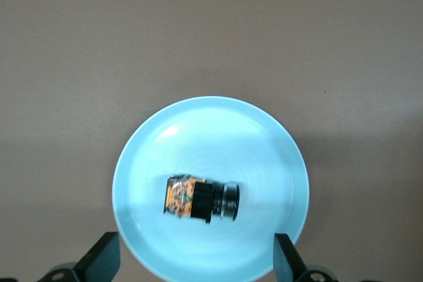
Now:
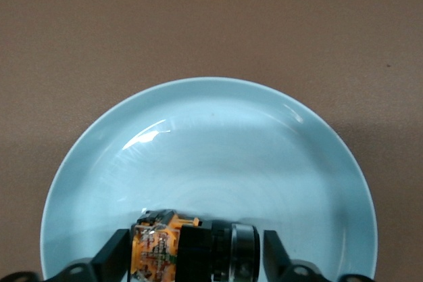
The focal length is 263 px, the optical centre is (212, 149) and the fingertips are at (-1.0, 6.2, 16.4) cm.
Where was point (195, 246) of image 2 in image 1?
[202, 192]
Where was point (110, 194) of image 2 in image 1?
[151, 163]
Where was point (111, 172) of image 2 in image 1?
[152, 150]
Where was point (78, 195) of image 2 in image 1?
[133, 164]
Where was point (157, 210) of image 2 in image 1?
[179, 174]
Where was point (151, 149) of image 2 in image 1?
[177, 137]
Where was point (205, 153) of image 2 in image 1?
[209, 140]
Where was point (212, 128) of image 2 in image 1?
[215, 125]
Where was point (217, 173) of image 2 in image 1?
[217, 153]
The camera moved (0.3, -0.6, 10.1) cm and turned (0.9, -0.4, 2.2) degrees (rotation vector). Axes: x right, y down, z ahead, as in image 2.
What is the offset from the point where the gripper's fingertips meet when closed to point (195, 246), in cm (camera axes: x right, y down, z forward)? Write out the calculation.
Same point in image 1: (202, 192)
Lens distortion: small
Without the rotation = (202, 192) rotated by (-0.9, 0.4, -2.2) degrees = (206, 197)
Parallax in y = 197 - 246 = -49 px
Pixels from centre = 197 - 149 = 48 px
Depth = (focal length * move down - pixels from centre * move ahead) / parallax = (263 * (-0.6) - 48 * 10.1) / (-49) = (-157.8 - 484.8) / (-49) = -642.6 / (-49) = 13.1 cm
Right of the camera = (x - centre x) * depth / focal length = (195 - 212) * 13.1 / 263 = -0.8 cm
Down from the camera = (y - centre y) * depth / focal length = (246 - 149) * 13.1 / 263 = 4.8 cm
From the fingertips = (right, down, depth) - fingertips = (-0.8, 4.8, 13.1) - (-1.0, 6.2, 16.4) = (0.2, -1.4, -3.3) cm
Would the fingertips close on that exact spot? maybe
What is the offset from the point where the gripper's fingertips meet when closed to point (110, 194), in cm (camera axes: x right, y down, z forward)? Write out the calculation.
Same point in image 1: (151, 163)
Lens distortion: small
Without the rotation = (151, 163) rotated by (-0.9, 0.4, -2.2) degrees = (154, 169)
Parallax in x = 154 - 110 = 44 px
Pixels from centre = 154 - 212 = -58 px
Depth = (focal length * move right - pixels from centre * move ahead) / parallax = (263 * 0.3 - (-58) * 10.1) / 44 = (78.9 - (-585.8)) / 44 = 664.7 / 44 = 15.1 cm
Right of the camera = (x - centre x) * depth / focal length = (110 - 212) * 15.1 / 263 = -5.9 cm
Down from the camera = (y - centre y) * depth / focal length = (194 - 149) * 15.1 / 263 = 2.6 cm
From the fingertips = (right, down, depth) - fingertips = (-5.9, 2.6, 15.1) - (-1.0, 6.2, 16.4) = (-4.9, -3.6, -1.3) cm
Would the fingertips close on that exact spot? no
